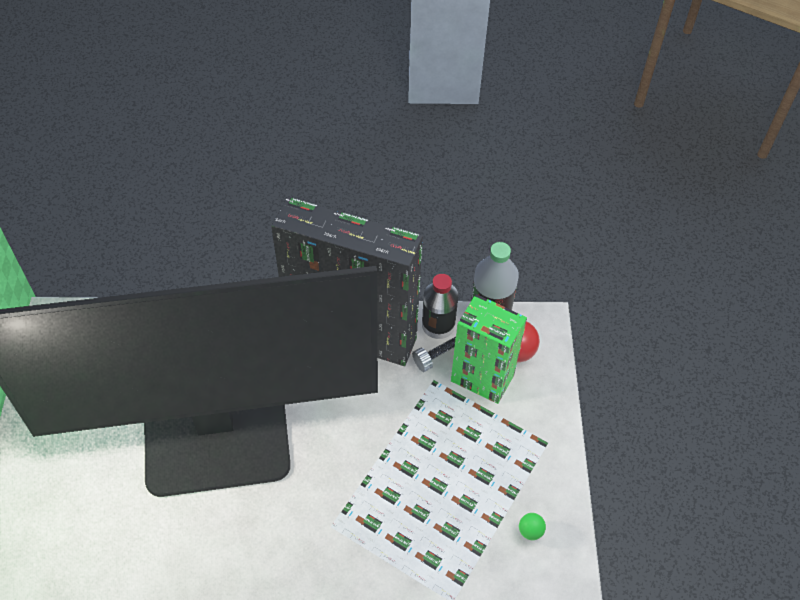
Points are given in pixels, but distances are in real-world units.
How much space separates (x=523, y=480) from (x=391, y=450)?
0.681ft

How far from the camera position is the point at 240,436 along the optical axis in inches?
59.93

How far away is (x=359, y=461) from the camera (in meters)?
1.513

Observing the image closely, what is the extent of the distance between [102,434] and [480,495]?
594 mm

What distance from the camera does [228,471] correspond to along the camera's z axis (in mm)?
1489

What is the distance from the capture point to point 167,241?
2579 millimetres

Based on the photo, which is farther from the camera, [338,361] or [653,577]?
[653,577]

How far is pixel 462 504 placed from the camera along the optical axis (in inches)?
58.08

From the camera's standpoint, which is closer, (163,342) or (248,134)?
(163,342)

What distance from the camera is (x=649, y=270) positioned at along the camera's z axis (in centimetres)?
255.0

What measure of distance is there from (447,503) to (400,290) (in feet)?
1.084

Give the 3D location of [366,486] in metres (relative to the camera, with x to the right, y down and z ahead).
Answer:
(-0.051, 0.283, 1.489)

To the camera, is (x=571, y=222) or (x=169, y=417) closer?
(x=169, y=417)

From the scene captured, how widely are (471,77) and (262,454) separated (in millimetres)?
1608

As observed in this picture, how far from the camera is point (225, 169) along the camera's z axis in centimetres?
272.4

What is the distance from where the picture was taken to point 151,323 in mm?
1238

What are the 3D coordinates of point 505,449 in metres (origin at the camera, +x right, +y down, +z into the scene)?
(0.164, 0.233, 1.528)

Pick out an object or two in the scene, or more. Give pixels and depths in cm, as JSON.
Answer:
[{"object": "ball", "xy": [532, 526], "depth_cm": 141.7}, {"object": "bolt", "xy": [427, 357], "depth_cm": 157.8}]
